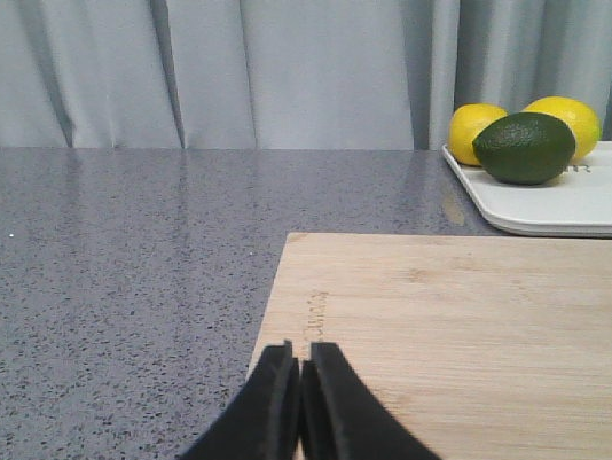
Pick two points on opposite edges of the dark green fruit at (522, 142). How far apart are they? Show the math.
Actual span ≈ 6.7 cm
Edges: (509, 115), (543, 181)
Span in the image = √((543 - 509)² + (181 - 115)²) = 74 px
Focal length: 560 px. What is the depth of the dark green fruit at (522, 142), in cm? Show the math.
Distance = focal length · actual span / span in the image = 560 · 6.7 / 74 = 50.7 cm
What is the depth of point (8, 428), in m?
0.233
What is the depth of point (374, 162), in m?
0.627
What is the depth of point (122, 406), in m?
0.245
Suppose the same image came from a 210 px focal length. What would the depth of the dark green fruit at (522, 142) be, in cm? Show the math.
Distance = focal length · actual span / span in the image = 210 · 6.7 / 74 = 19.0 cm
